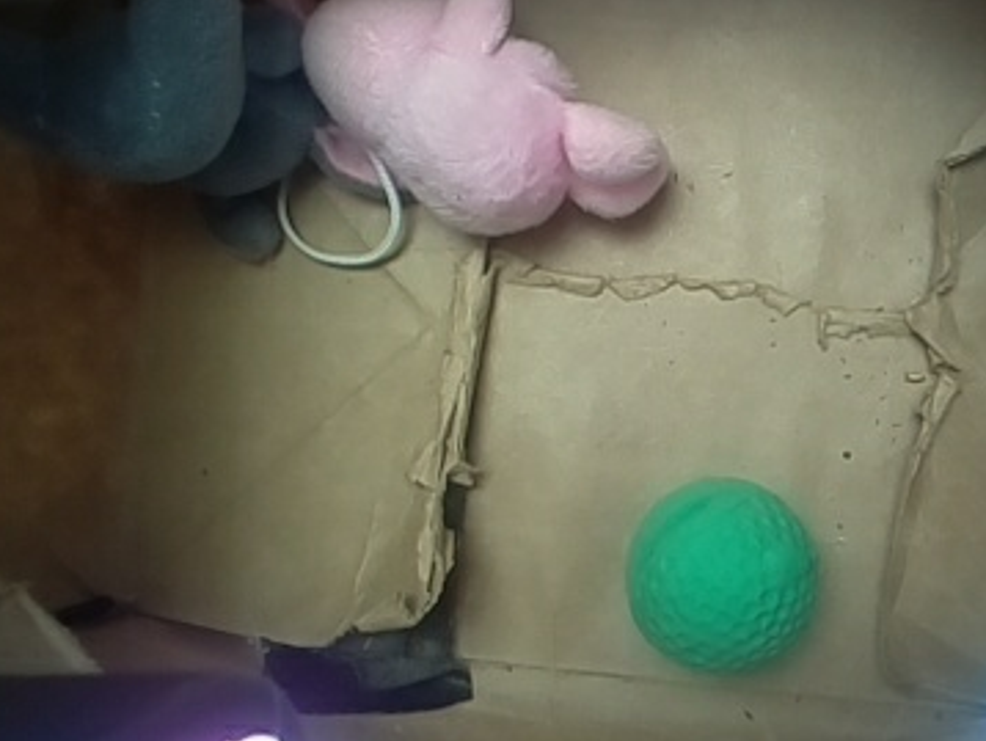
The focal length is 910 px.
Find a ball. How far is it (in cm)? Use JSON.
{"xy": [725, 566], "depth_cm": 18.8}
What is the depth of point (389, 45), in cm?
17.8
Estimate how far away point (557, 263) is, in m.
0.221
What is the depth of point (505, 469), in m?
0.220
